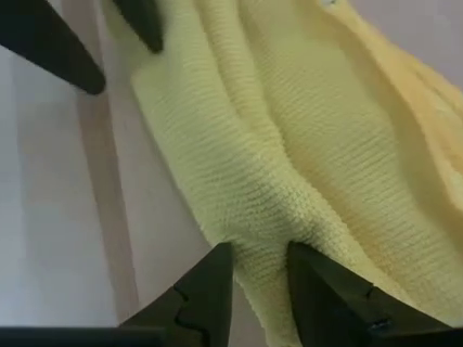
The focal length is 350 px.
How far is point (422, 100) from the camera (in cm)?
11.1
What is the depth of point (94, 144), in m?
0.14
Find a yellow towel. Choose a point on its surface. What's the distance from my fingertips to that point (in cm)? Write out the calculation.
Where the fingertips would meet: pixel (260, 254), depth: about 10.9 cm
Yellow towel: pixel (332, 151), depth: about 11.5 cm
Forward = object depth - fingertip depth = 11.5 - 10.9 = 0.6 cm
Right of the fingertips: about 2.4 cm
Down from the fingertips: about -3.3 cm
Straight-line distance = sqrt(forward^2 + right^2 + down^2) = sqrt(0.6^2 + 2.4^2 + (-3.3)^2) = 4.1 cm
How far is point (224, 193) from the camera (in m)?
0.11
